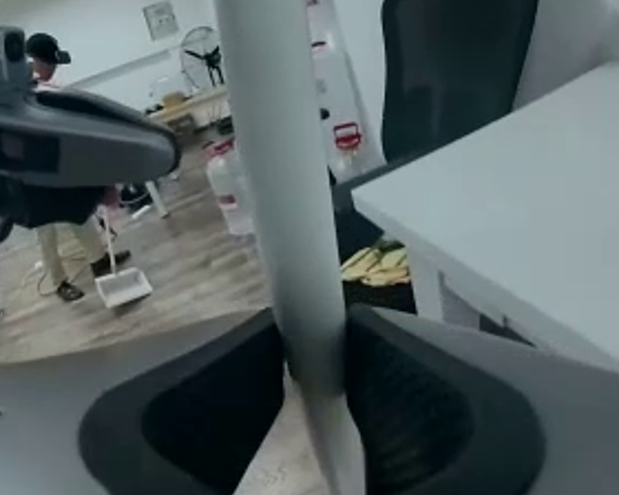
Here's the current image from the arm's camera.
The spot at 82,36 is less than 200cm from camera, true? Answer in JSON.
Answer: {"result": false}
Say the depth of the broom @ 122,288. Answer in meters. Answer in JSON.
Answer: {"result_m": 1.716}
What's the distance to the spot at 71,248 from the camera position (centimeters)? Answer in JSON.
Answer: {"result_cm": 254.2}
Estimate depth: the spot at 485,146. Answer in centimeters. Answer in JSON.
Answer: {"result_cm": 32.8}
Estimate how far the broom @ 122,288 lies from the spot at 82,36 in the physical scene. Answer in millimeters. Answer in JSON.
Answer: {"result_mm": 4400}
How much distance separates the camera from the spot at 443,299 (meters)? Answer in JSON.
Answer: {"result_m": 0.311}
